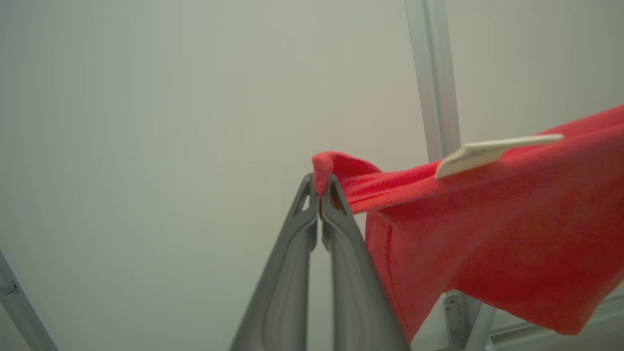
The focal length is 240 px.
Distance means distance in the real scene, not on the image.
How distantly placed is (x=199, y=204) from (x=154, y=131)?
135 mm

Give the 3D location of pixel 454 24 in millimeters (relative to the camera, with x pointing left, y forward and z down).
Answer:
(-230, 377, -233)

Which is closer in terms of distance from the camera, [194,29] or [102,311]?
[194,29]

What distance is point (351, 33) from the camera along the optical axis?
362 mm

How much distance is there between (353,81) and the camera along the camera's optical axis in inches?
14.91

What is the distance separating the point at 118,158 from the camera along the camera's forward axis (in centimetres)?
37.2

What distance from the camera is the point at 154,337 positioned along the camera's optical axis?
1.466ft

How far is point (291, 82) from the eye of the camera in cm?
37.0

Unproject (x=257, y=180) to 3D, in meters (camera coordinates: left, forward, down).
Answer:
(0.090, 0.400, 0.021)

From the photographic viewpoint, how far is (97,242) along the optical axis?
396 mm

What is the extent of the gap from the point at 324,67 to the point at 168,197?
0.330 metres

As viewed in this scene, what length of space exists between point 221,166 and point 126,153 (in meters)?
0.148

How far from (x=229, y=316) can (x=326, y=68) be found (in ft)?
1.577

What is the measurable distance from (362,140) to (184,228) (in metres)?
0.339

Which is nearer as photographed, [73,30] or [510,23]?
[73,30]

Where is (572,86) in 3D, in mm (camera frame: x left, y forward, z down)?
(-483, 416, -152)

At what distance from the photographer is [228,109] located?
1.214 feet

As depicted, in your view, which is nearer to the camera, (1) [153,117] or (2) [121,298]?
(1) [153,117]

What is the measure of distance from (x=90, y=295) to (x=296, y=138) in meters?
0.475

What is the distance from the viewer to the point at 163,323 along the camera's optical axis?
1.449 feet

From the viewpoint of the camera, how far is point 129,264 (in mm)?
409
